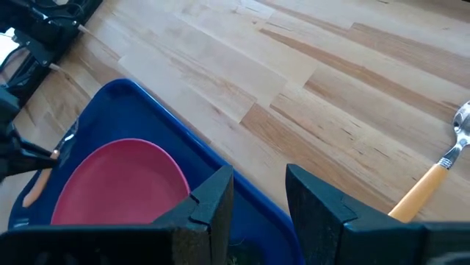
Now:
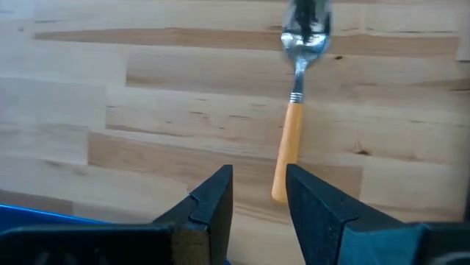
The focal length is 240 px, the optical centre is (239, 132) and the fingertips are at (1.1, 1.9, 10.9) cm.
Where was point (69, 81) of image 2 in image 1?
[263, 65]
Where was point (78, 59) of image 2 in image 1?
[279, 55]
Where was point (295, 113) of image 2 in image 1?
[437, 174]
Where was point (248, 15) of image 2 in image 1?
[431, 86]
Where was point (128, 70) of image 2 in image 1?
[310, 78]
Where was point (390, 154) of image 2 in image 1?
out of view
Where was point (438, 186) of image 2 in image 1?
out of view
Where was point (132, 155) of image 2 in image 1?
[275, 134]
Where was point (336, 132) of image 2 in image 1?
[463, 207]
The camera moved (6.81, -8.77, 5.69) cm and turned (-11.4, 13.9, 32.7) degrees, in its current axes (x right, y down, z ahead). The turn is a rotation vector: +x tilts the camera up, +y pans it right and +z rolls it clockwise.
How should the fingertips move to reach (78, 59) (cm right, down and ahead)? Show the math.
Match in image 1: (279, 55)
Lens distortion: small
With the camera's turn undone = (279, 55) rotated by (11.4, -13.9, -32.7) degrees = (157, 5)
Shift in x = 157 - 78 = 79 px
Pixels from centre = 157 - 239 = -82 px
Depth = (focal length * move right - pixels from centre * move ahead) / shift = (240 * 6.81 - (-82) * 5.69) / 79 = (1634.4 - (-466.58)) / 79 = 2100.98 / 79 = 26.6 cm
Right of the camera: about -18.1 cm
Down from the camera: about -8.2 cm
Offset = (right, down, depth) - fingertips = (-18.1, -8.2, 26.6) - (1.1, 1.9, 10.9) = (-19.2, -10.1, 15.7) cm
If I closed now, would that point be between the fingertips? no
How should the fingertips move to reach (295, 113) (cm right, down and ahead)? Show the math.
Match in image 1: (437, 174)
Lens distortion: small
With the camera's turn undone = (437, 174) rotated by (11.4, -13.9, -32.7) degrees = (340, 41)
Shift in y = 41 - 113 = -72 px
Pixels from centre = 41 - 132 = -91 px
Depth = (focal length * move down - pixels from centre * move ahead) / shift = (240 * (-8.77) - (-91) * 5.69) / (-72) = (-2104.8 - (-517.79)) / (-72) = -1587.01 / (-72) = 22.0 cm
Right of the camera = (x - centre x) * depth / focal length = (295 - 239) * 22.0 / 240 = 5.1 cm
Down from the camera = (y - centre y) * depth / focal length = (113 - 132) * 22.0 / 240 = -1.7 cm
Offset = (right, down, depth) - fingertips = (5.1, -1.7, 22.0) - (1.1, 1.9, 10.9) = (4.0, -3.6, 11.1) cm
If I closed now, would that point be between the fingertips? no
